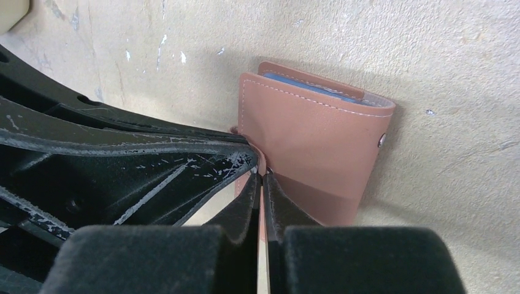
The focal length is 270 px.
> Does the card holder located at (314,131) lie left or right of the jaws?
right
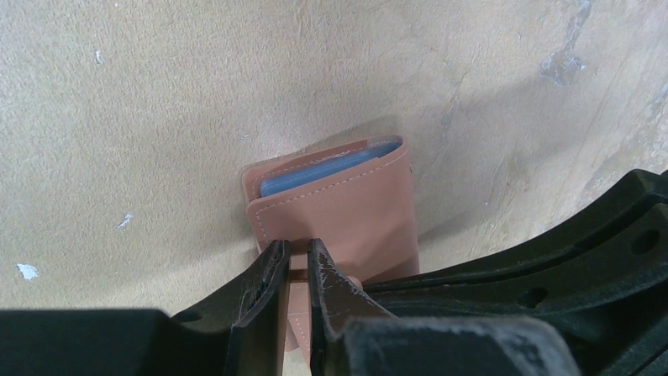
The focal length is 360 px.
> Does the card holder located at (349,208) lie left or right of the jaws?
right
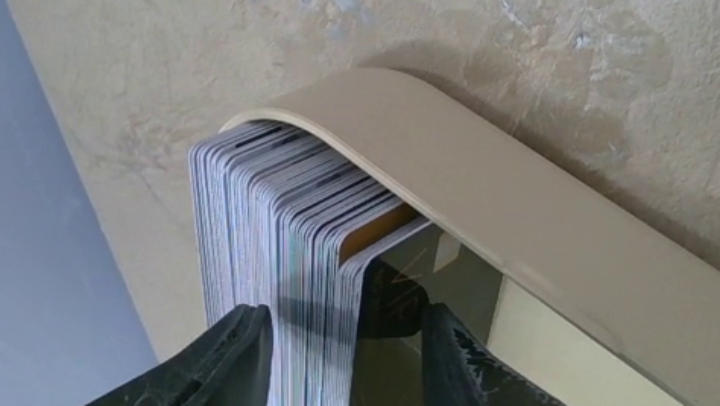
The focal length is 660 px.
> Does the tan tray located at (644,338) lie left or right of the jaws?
right
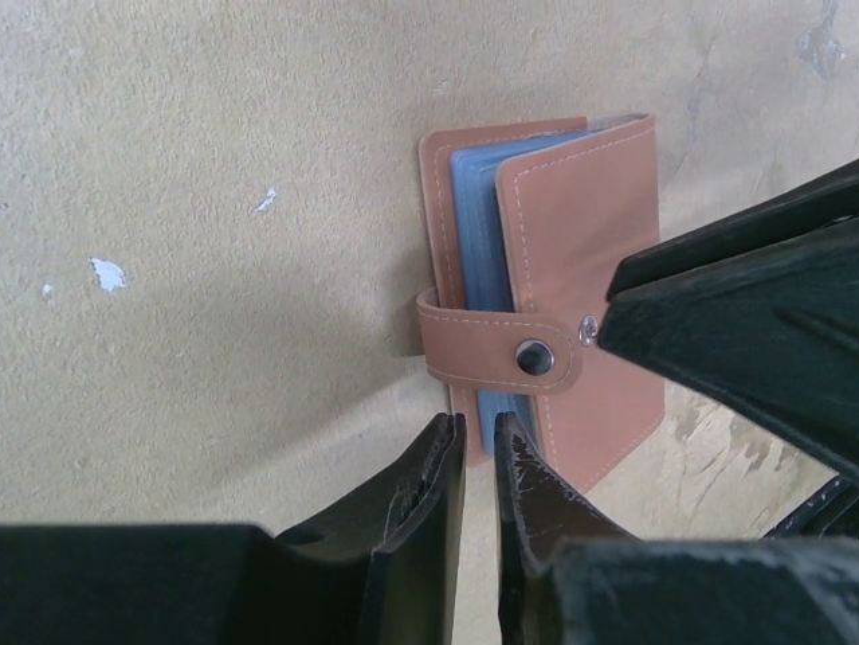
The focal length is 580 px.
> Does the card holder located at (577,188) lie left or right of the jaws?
right
